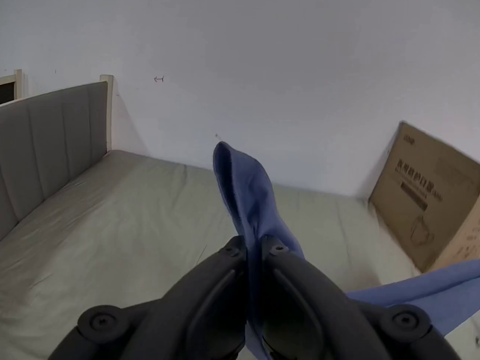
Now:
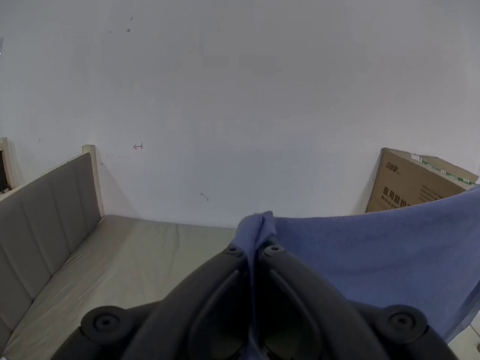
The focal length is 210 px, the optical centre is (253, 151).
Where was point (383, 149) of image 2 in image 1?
[401, 122]
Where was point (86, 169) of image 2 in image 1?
[100, 98]
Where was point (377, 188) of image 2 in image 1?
[391, 160]
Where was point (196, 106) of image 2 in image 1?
[225, 44]
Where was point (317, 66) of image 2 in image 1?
[348, 26]
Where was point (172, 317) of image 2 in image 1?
on the gripper
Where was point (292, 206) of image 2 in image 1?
[305, 162]
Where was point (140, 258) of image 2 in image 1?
[142, 190]
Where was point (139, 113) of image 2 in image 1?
[166, 45]
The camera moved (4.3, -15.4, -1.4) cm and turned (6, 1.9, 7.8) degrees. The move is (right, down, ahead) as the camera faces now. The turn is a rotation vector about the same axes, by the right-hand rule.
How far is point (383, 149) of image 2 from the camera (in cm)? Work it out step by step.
Same point in image 1: (401, 122)
Lens distortion: too large to triangulate
Depth by eye ≈ 103.2 cm
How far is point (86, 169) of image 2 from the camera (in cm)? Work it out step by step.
Same point in image 1: (100, 98)
Lens distortion: too large to triangulate
Depth by eye ≈ 80.0 cm
